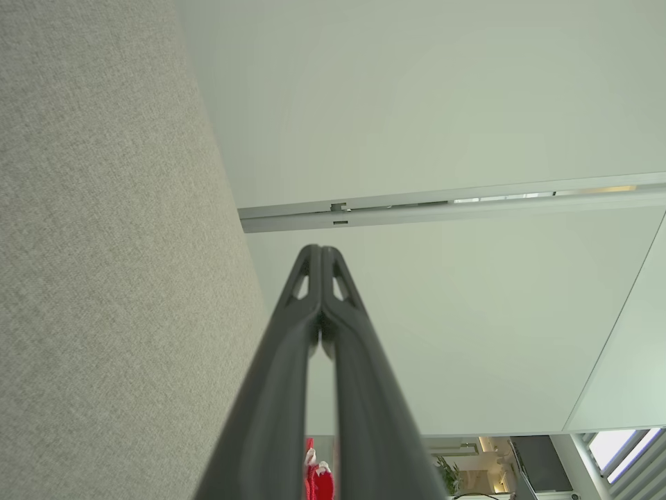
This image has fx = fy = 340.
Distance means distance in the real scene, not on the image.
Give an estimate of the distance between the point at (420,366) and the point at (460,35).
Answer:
Straight line: 85.2 cm.
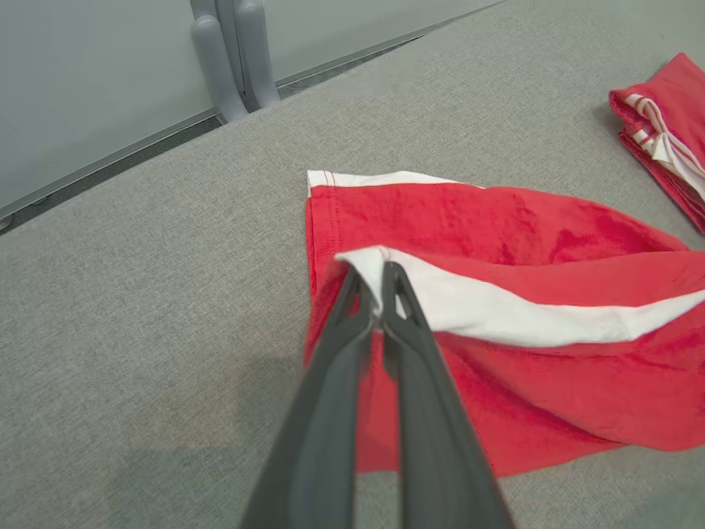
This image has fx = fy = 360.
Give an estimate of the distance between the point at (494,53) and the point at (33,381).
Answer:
Straight line: 44.0 cm.
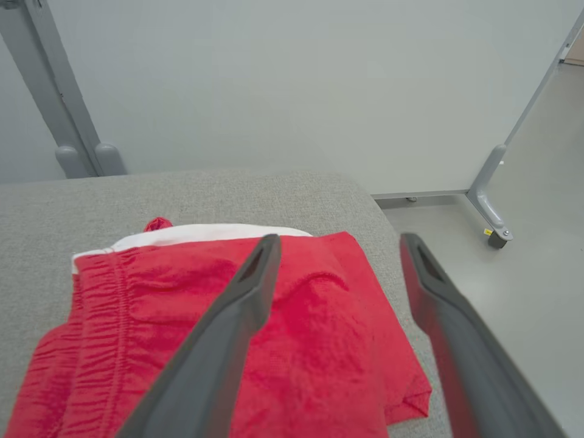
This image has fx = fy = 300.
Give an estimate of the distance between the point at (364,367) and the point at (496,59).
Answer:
Straight line: 69.0 cm.
